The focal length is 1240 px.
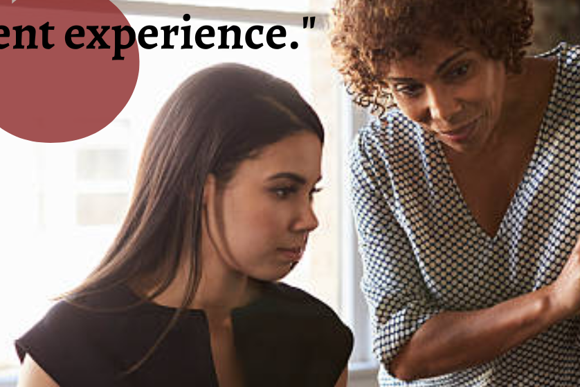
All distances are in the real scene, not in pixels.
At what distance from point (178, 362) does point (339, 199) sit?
7.35 feet

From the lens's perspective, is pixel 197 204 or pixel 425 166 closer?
pixel 197 204

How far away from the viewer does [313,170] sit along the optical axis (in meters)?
1.74

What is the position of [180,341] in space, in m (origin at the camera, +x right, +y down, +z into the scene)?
(-0.15, 0.21, 1.72)

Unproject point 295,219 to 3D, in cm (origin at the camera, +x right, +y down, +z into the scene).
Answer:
(1, 4, 169)

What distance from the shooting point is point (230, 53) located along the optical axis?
3.70 metres

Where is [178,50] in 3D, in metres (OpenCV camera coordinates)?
(-0.33, -0.41, 3.59)

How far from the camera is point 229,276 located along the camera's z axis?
1.79 metres

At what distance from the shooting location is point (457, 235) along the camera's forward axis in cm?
204

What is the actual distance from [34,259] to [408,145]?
1.62 metres

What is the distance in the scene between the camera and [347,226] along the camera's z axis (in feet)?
12.8

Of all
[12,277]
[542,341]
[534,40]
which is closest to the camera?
[542,341]

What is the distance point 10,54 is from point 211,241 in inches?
69.1

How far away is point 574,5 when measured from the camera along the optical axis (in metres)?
4.38

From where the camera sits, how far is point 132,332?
1686 millimetres

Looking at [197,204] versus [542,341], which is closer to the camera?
[197,204]

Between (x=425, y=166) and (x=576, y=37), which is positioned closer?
(x=425, y=166)

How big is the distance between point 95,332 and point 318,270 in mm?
2267

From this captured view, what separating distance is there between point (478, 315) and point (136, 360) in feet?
1.81

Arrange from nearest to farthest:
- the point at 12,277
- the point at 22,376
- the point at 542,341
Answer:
the point at 22,376, the point at 542,341, the point at 12,277

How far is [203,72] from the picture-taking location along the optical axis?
172 cm

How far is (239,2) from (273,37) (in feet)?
0.51

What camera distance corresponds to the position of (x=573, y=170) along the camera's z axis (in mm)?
1979
